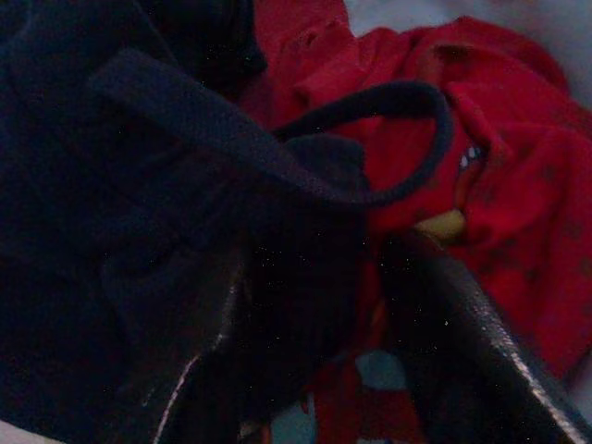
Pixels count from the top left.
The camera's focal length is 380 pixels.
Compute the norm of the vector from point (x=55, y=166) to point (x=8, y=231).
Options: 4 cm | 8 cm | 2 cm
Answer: 2 cm
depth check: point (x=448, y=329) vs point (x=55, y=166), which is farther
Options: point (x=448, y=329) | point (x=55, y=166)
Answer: point (x=55, y=166)
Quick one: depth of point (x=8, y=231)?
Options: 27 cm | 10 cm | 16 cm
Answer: 10 cm
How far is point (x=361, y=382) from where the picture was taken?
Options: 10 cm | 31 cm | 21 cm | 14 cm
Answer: 10 cm
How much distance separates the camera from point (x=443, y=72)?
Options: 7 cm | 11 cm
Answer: 11 cm
